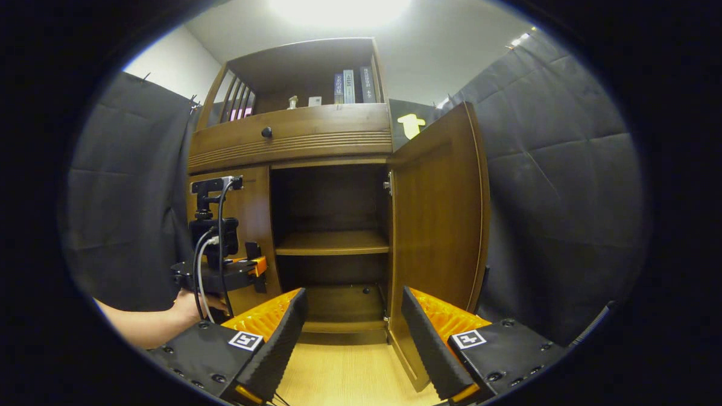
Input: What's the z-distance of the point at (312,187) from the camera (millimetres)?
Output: 760 millimetres
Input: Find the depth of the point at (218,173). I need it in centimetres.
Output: 40.5 centimetres
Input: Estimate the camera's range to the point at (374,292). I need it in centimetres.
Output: 74.5 centimetres
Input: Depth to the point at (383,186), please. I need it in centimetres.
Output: 44.3 centimetres
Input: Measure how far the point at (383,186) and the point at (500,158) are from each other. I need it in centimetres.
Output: 76.9 centimetres
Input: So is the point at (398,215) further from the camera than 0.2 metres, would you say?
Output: yes
